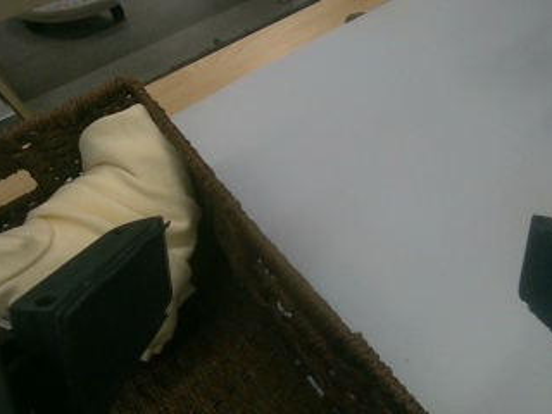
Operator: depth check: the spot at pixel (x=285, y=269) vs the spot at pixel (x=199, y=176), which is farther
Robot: Probably the spot at pixel (x=199, y=176).
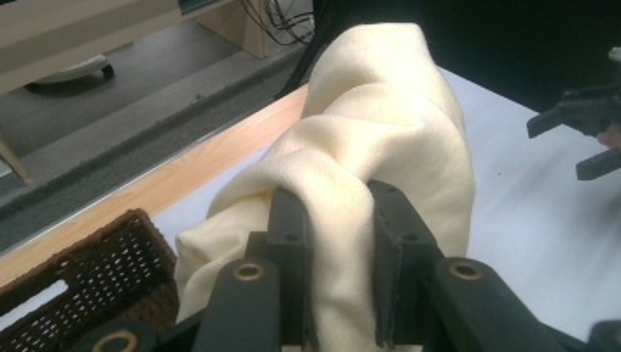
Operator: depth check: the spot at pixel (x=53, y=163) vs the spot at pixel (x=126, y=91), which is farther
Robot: Probably the spot at pixel (x=126, y=91).
